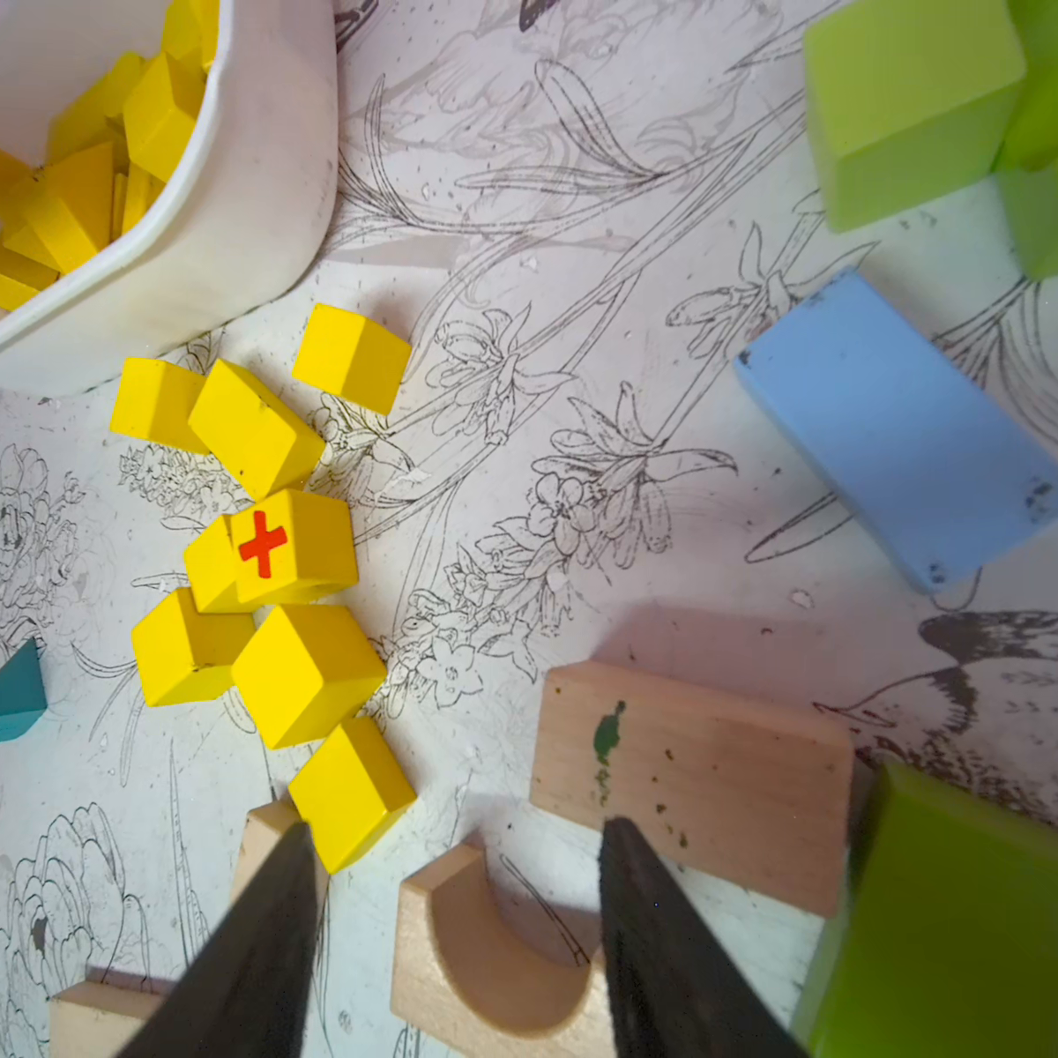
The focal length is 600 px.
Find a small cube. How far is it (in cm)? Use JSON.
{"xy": [349, 791], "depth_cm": 18.1}
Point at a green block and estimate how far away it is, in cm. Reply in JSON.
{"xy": [960, 964], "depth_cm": 9.4}
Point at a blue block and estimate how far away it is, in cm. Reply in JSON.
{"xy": [942, 475], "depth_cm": 11.5}
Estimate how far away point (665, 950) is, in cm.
6.8
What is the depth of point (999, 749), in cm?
11.7
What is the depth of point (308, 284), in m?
0.240
